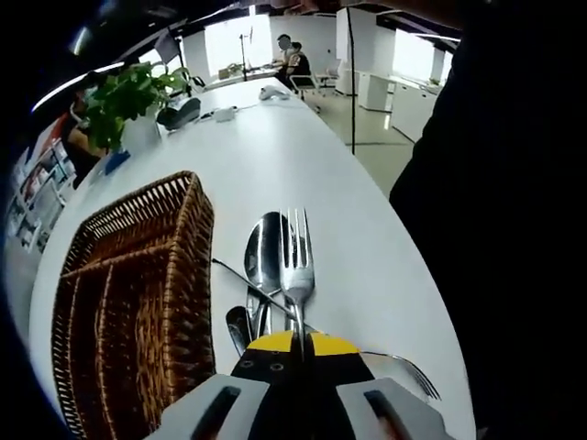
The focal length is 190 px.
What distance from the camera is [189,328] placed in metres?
0.10

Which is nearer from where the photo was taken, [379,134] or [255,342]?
[255,342]

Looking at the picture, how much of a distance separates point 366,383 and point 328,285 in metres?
0.10

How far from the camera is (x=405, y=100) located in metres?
1.76

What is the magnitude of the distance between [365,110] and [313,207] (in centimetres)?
339.1

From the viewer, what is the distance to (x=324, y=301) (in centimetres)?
14.5

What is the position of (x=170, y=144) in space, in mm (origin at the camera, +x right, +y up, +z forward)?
(-356, 247, 380)

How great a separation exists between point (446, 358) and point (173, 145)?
61.8cm

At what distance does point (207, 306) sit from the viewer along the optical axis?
0.14 metres

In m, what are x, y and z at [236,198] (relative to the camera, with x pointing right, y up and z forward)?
(-0.082, 0.047, 0.220)

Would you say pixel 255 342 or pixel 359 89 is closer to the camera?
pixel 255 342

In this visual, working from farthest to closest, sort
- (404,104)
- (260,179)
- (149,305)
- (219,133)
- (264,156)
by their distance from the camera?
(404,104), (219,133), (264,156), (260,179), (149,305)

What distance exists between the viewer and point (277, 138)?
1.035 feet

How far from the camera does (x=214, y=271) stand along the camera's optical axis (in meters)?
0.16

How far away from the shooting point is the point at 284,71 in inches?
76.26

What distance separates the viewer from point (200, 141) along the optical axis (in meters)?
0.35

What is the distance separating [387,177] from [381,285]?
157.2cm
